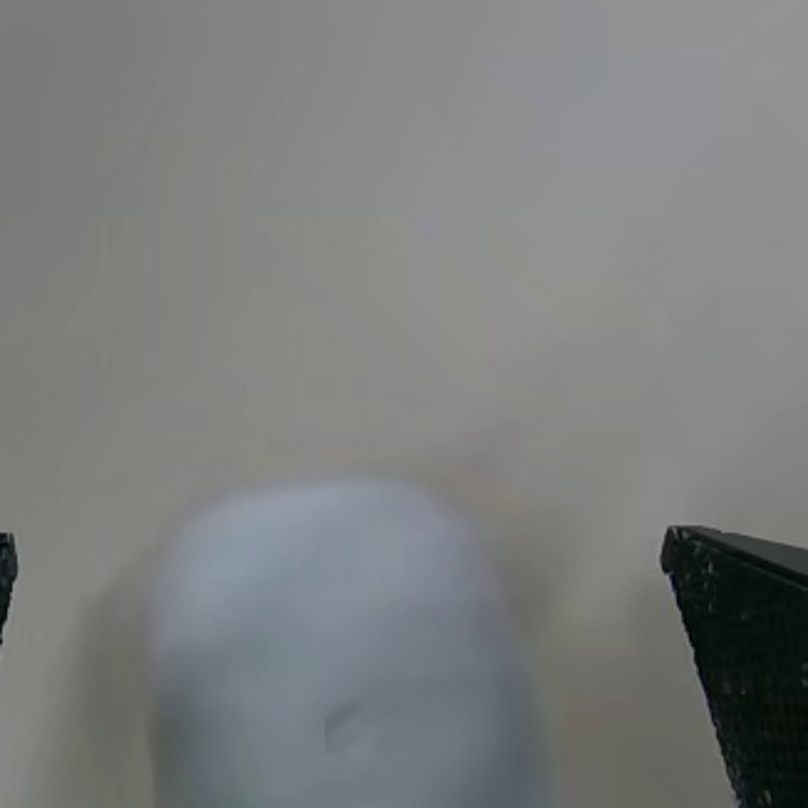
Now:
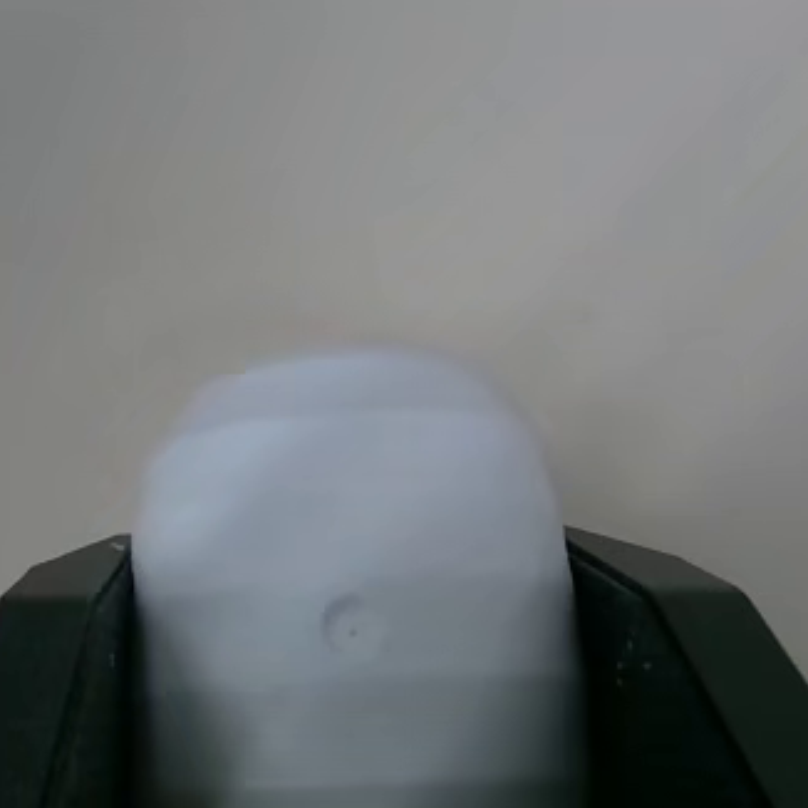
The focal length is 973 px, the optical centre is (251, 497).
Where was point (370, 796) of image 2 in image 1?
out of view
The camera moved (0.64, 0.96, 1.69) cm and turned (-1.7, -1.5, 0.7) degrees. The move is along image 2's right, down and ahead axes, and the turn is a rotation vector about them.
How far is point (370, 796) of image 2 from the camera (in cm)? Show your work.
In image 1: out of view, so can't triangulate
Depth by eye ≈ 7.3 cm
